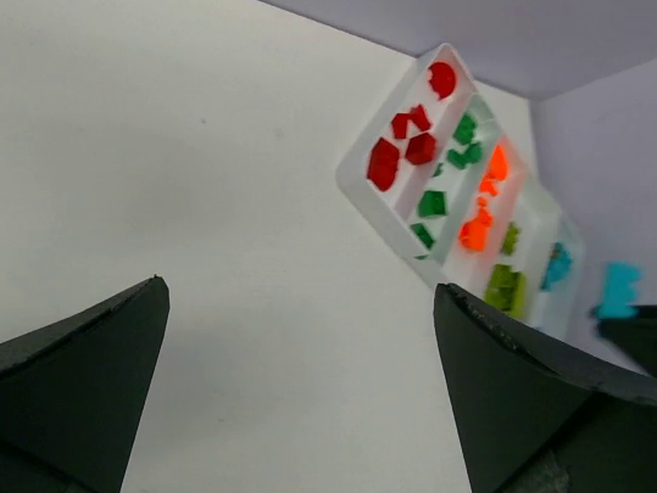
> distance camera the point at (533, 443)
Use millimetres.
84 mm
> What's the z-distance of the point at (312, 455) from the camera? Use millimetres.
469 mm
> Estimate the distance from the camera to the point at (5, 276). Use millimetres.
329 mm
> How distant is the point at (533, 443) from the point at (582, 21)? Use millimetres.
664 mm
> Let me know the depth of the point at (622, 46). Use millimetres.
665 mm
